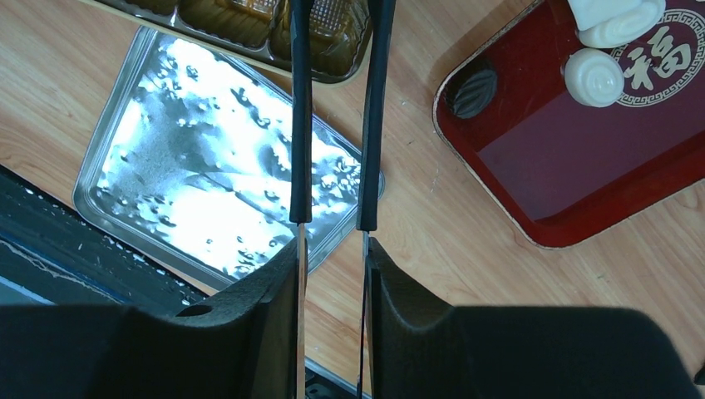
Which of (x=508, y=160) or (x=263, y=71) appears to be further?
(x=508, y=160)

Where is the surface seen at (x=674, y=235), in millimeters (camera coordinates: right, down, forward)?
(258, 30, 281)

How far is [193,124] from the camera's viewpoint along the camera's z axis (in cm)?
24.7

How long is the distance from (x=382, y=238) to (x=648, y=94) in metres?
0.202

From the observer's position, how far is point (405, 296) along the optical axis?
0.272ft

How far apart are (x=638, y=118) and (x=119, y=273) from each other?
0.435m

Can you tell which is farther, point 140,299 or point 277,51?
point 140,299

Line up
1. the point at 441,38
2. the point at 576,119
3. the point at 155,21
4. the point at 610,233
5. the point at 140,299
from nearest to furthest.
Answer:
the point at 155,21 → the point at 441,38 → the point at 576,119 → the point at 610,233 → the point at 140,299

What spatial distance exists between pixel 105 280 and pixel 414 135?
0.317m

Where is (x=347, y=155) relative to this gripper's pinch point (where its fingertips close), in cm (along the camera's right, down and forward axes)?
(0.5, -4.9, 10.5)

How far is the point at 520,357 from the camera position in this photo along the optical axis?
3.1 centimetres

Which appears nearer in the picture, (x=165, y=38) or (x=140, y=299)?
(x=165, y=38)

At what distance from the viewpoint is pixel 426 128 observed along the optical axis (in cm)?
24.3

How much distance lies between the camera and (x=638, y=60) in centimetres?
21.0

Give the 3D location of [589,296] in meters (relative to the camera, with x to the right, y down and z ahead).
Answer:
(0.218, 0.089, 0.321)

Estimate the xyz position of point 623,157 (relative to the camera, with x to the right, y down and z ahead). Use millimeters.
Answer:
(191, -28, 247)

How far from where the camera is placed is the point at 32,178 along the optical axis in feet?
0.918

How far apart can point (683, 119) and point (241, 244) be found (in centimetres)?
33.0

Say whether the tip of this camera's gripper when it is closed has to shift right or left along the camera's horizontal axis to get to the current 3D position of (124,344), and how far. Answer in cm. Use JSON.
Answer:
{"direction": "left", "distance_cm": 1.6}

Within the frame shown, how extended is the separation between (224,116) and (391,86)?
4.51 inches

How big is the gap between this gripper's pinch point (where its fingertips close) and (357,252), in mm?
159

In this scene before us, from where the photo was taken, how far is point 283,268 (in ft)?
0.344

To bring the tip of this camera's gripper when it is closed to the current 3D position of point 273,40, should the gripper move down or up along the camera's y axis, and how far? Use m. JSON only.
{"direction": "up", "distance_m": 0.096}

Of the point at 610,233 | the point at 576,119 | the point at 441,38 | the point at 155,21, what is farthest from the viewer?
the point at 610,233

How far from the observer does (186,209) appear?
0.286 meters

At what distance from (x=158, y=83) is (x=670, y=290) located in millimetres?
445

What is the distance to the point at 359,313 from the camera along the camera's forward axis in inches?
13.64
